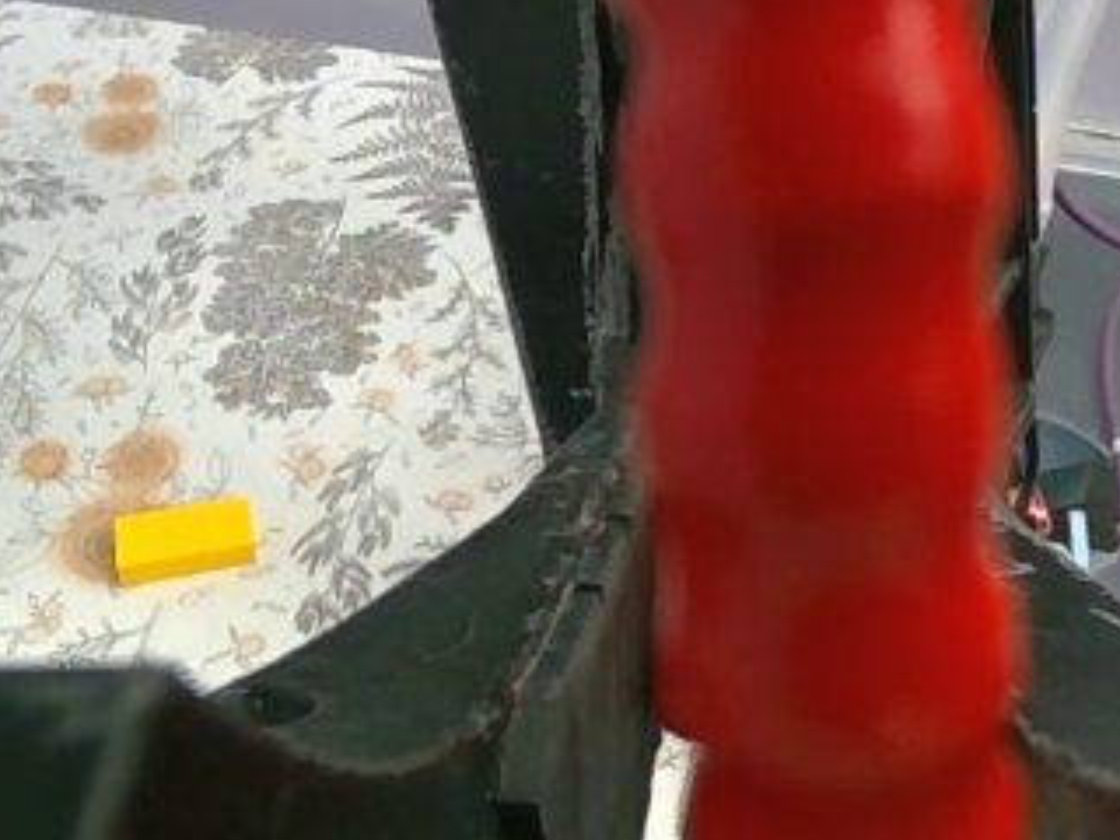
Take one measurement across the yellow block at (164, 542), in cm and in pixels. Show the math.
Physical size ≈ 5.1 cm
Endpoints: (115, 552), (253, 526)
Size in the image = √((253 - 115)² + (552 - 526)²) = 140 px
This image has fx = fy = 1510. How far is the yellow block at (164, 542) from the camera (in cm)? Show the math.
Distance = focal length × physical size / size in the image = 1510 × 5.1 / 140 = 55.0 cm
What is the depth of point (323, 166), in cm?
78.4
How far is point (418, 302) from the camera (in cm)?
71.2
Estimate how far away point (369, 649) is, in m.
0.084
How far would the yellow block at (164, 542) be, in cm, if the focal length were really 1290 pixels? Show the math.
Distance = focal length × physical size / size in the image = 1290 × 5.1 / 140 = 47.0 cm
